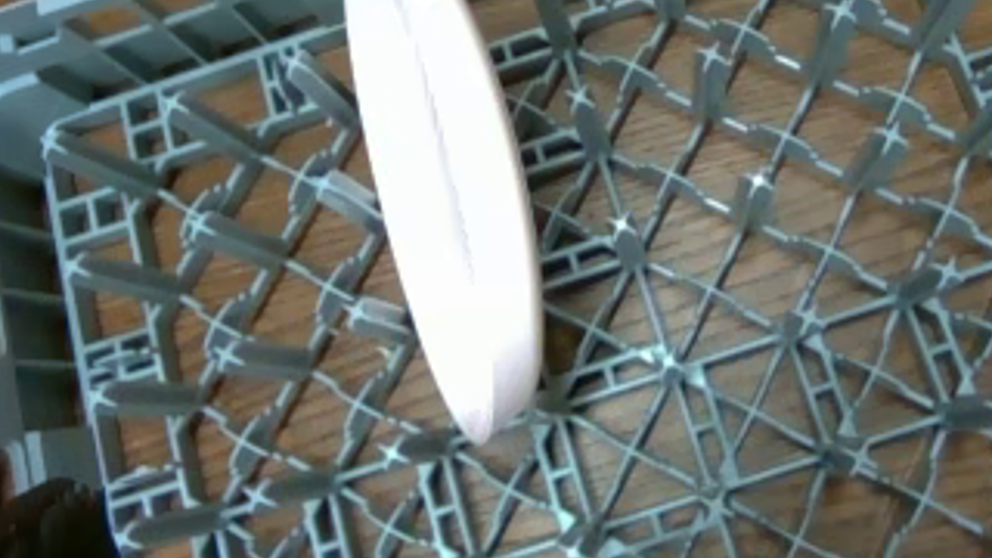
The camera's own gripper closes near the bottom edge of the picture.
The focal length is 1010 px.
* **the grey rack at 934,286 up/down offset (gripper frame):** Down 148 mm.
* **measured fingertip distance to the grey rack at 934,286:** 360 mm.
